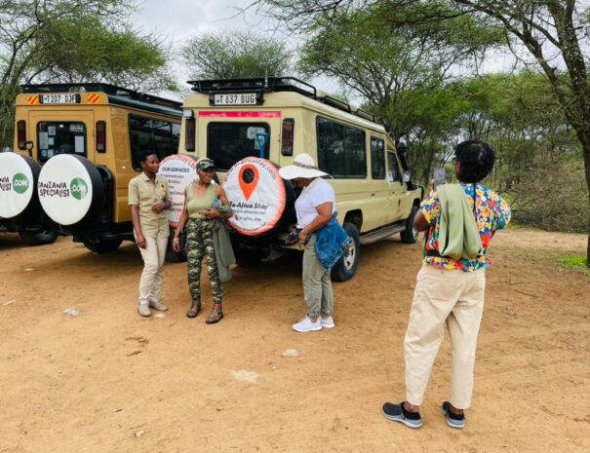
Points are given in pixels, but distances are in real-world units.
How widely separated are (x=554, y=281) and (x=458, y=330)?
168 inches

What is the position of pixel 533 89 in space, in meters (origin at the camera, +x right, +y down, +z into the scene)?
(5.28, -3.04, 9.59)

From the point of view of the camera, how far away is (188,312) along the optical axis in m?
4.52

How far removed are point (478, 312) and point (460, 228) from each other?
1.84ft

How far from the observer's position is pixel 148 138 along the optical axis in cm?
686

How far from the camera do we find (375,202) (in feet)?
21.8

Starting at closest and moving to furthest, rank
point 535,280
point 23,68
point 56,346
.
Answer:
point 56,346 < point 535,280 < point 23,68

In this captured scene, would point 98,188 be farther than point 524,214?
No

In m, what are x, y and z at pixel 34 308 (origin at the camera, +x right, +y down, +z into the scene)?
(-2.89, 0.91, 4.81)

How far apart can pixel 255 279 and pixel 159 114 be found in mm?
3233

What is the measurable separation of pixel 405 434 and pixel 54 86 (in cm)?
662

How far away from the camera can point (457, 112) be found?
17.4 m

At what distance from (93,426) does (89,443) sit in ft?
0.59

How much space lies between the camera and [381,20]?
623cm

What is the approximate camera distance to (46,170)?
5.30 m

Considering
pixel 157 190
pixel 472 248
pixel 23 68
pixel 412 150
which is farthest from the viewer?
pixel 412 150

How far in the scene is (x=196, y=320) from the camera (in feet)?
14.5

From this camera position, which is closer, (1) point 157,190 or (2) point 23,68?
(1) point 157,190

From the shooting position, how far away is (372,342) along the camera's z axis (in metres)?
3.94

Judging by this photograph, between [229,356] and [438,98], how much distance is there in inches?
605

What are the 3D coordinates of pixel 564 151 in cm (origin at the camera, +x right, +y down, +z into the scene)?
(831, -232, 1339)

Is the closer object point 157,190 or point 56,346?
point 56,346

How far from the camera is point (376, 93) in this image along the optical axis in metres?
17.4
